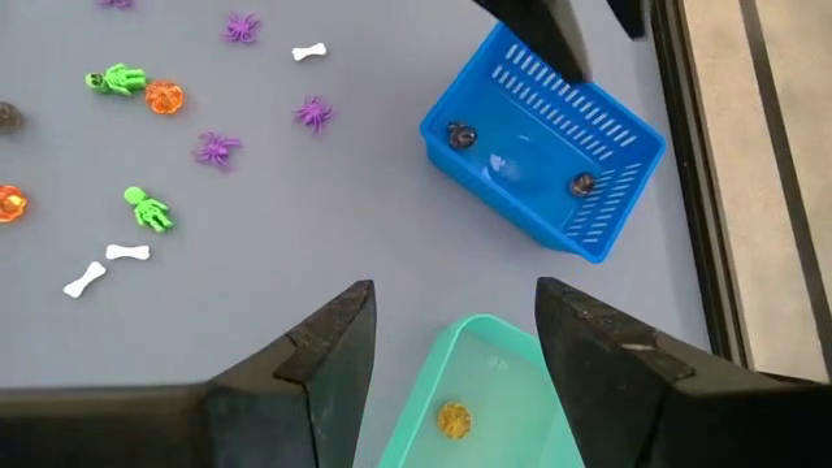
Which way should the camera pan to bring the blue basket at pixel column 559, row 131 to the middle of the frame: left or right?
right

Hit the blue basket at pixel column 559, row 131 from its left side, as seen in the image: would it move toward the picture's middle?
no

